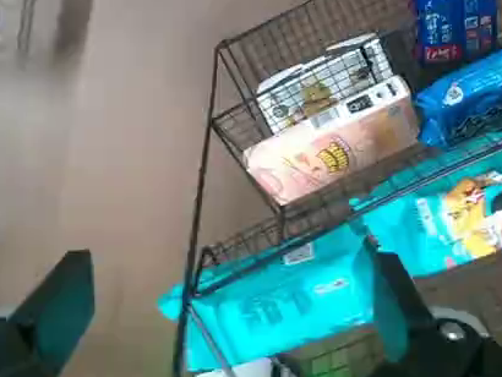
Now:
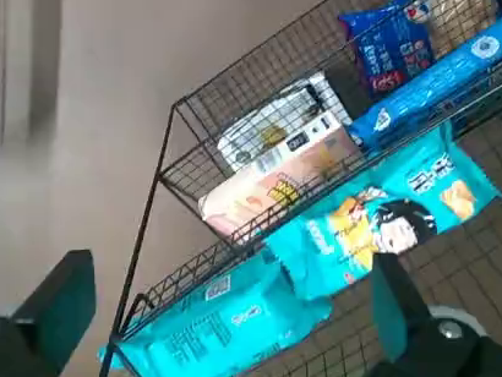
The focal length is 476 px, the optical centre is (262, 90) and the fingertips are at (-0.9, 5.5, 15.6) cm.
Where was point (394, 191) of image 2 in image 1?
out of view
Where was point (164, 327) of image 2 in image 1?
[238, 287]
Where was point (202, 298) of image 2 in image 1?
[281, 262]
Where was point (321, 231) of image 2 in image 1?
[431, 211]
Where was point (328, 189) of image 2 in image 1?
[447, 168]
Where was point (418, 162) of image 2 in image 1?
out of view
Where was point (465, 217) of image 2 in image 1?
out of view
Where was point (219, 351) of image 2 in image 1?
[295, 320]
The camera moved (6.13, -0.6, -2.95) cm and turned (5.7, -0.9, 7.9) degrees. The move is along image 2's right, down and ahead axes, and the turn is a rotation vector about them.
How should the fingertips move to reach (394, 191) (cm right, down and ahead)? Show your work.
Match in image 1: out of view, so can't triangulate
Depth by eye ≈ 24.3 cm
Right of the camera = (x − centre x) × depth / focal length = (394 − 262) × 24.3 / 476 = 6.7 cm
Down from the camera = (y − centre y) × depth / focal length = (191 − 90) × 24.3 / 476 = 5.2 cm
From the fingertips = (right, down, depth) − fingertips = (6.7, 5.2, 24.3) − (-0.9, 5.5, 15.6) = (7.6, -0.3, 8.7) cm
If I closed now, would that point be between the fingertips? no
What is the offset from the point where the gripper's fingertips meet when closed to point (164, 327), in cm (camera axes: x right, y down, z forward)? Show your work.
Match in image 1: (238, 287)
Lens distortion: small
Without the rotation = (238, 287) rotated by (-5.7, 0.9, -7.9) degrees = (276, 346)
Shift in x = 276 − 164 = 112 px
Pixels from centre = 276 − 262 = 14 px
Depth = (focal length × move right − pixels from centre × move ahead) / shift = (476 × 6.13 − 14 × (-2.95)) / 112 = (2917.88 − (-41.3)) / 112 = 2959.18 / 112 = 26.4 cm
Right of the camera ≈ -5.5 cm
Down from the camera ≈ 13.3 cm
From the fingertips = (right, down, depth) − fingertips = (-5.5, 13.3, 26.4) − (-0.9, 5.5, 15.6) = (-4.6, 7.8, 10.8) cm
If I closed now, would that point be between the fingertips? no
